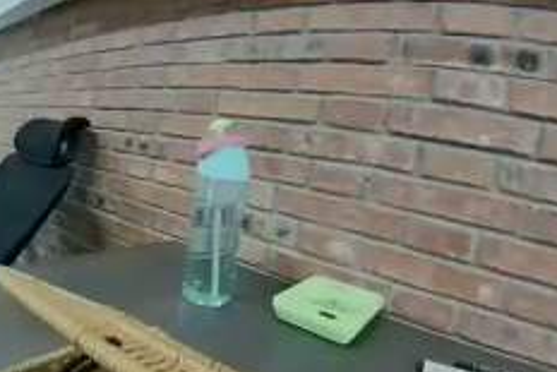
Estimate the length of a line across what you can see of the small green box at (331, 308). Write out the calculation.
Real size ~ 13.1 cm
Opposite edges: (287, 290), (367, 323)
Size in pixels = sqrt((367 - 287)**2 + (323 - 290)**2) = 87 px
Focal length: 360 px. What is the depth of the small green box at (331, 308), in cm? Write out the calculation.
Distance from the camera = focal length * real size / size in pixels = 360 * 13.1 / 87 = 54.2 cm
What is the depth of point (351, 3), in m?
0.58
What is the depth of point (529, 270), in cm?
45.5
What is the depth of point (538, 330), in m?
0.45
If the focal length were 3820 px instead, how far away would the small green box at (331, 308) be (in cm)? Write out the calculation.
Distance from the camera = focal length * real size / size in pixels = 3820 * 13.1 / 87 = 575.2 cm
